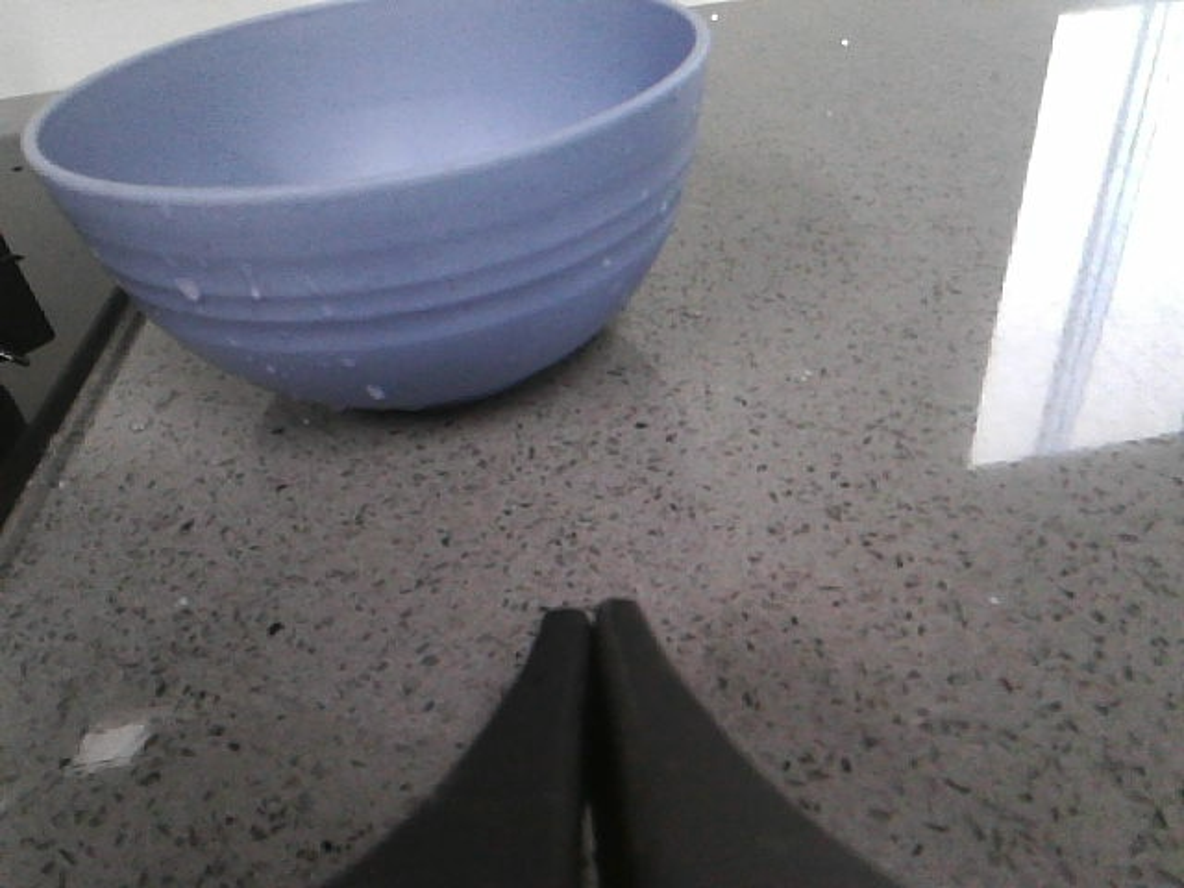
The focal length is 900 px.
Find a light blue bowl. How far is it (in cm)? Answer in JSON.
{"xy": [380, 195], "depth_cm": 14.9}
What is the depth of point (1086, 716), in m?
0.142
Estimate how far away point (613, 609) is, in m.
0.111
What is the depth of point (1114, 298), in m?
0.237
